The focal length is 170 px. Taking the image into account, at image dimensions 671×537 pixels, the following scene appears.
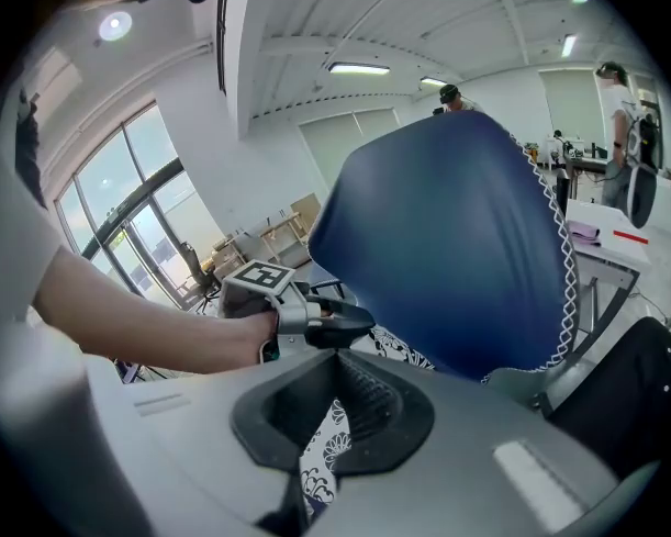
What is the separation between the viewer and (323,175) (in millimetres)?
3418

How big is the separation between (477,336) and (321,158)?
4.034 meters

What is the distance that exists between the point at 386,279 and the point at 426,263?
0.097 metres

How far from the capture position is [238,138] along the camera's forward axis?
7.778 ft

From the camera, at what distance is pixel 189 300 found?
2.259 meters

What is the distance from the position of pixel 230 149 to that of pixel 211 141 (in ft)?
1.364

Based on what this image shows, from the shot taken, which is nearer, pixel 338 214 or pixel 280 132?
pixel 338 214

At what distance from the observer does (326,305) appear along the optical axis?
199 mm

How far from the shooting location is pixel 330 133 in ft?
10.490

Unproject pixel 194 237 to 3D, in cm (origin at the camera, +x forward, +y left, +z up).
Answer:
(272.5, 282.1, 62.2)

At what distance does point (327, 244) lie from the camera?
0.374 meters

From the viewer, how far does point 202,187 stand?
2420 millimetres

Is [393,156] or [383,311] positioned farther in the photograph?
[383,311]

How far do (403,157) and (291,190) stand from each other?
11.363 ft

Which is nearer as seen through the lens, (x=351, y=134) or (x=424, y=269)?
(x=424, y=269)

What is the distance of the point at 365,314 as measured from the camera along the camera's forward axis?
0.220m

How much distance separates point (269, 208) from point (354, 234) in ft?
10.740

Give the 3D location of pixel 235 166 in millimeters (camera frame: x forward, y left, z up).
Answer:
(2562, 1879, 1924)

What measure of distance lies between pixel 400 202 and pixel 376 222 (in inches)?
2.24

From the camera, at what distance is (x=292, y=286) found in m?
0.180

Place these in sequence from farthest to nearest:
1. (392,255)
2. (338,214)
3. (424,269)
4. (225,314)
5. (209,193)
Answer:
(209,193), (338,214), (392,255), (424,269), (225,314)

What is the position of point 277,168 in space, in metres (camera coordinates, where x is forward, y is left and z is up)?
(2.916, 1.157, 1.988)

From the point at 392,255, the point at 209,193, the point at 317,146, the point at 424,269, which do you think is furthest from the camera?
the point at 317,146
